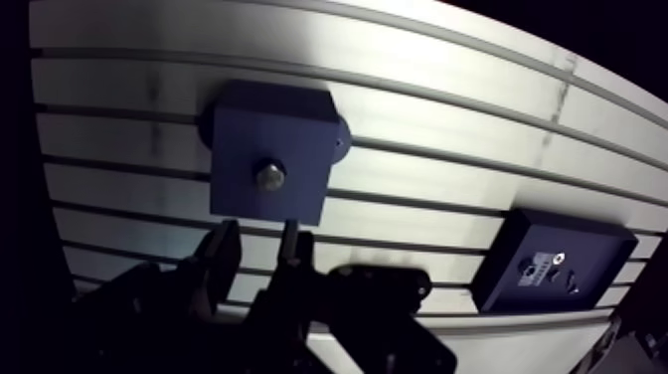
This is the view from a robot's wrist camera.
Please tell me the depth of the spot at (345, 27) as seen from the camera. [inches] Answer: 10.0 inches
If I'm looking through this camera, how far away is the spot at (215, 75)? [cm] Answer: 26.5 centimetres
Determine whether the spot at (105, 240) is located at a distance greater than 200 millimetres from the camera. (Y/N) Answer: Y
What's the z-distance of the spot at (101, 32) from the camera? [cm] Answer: 23.4 centimetres
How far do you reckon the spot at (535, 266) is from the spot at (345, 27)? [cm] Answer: 32.2 centimetres
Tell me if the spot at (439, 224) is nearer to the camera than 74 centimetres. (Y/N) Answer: Y
